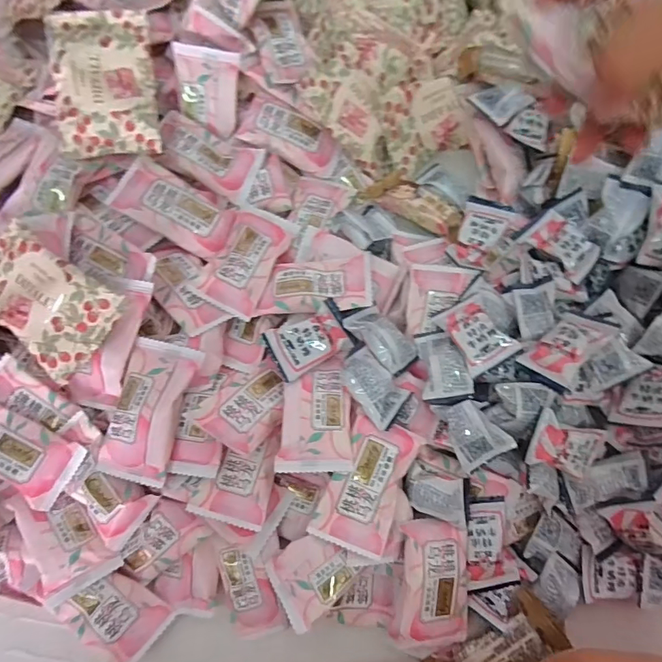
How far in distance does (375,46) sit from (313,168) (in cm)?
8.7

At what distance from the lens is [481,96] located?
1.045 ft

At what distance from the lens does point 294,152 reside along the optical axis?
1.074 feet

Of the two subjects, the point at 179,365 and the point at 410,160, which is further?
the point at 410,160

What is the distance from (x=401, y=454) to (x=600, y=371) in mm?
112

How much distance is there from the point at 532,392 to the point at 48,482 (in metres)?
0.263

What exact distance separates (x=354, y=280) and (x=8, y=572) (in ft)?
0.829

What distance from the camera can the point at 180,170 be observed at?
0.317 m

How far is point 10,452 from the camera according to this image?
25.0cm

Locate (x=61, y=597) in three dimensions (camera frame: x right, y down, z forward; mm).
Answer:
(-145, 144, 246)

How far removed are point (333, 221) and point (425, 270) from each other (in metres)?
0.069

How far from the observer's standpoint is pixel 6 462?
248 millimetres

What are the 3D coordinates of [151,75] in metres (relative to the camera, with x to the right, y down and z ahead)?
(-0.108, -0.154, 0.310)

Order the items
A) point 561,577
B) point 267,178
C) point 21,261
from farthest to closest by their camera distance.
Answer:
point 267,178 → point 21,261 → point 561,577

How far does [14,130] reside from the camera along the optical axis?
0.323 metres

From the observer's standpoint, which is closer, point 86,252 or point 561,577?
point 561,577

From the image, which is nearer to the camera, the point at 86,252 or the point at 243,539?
the point at 243,539

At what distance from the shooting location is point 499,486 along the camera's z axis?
24.8 cm

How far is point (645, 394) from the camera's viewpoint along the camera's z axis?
9.07 inches

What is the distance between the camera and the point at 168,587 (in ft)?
0.839

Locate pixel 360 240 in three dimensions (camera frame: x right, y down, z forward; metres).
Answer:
(0.019, -0.055, 0.295)

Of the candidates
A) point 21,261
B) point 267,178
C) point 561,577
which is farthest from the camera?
point 267,178

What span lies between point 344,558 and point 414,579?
38mm
